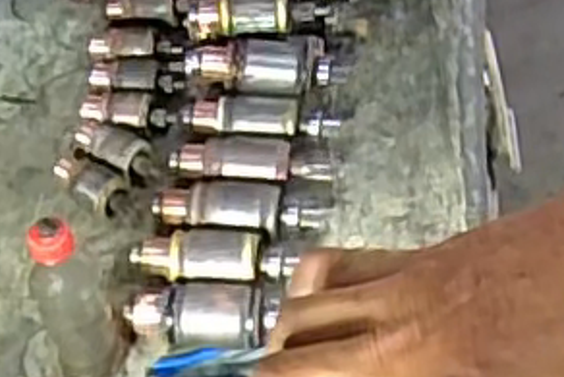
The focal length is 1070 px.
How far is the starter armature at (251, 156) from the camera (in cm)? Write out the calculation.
Edge pixels: (170, 155), (334, 162)
Actual size ≈ 15.5 cm
Size in the image = √((334 - 170)² + (162 - 155)²) = 164 px
Distance from the camera = focal length · actual size / size in the image = 1070 · 15.5 / 164 = 101.1 cm
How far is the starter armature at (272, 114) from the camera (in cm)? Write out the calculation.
Edge pixels: (180, 111), (344, 121)
Actual size ≈ 16.0 cm
Size in the image = √((344 - 180)² + (121 - 111)²) = 164 px
Distance from the camera = focal length · actual size / size in the image = 1070 · 16.0 / 164 = 104.4 cm
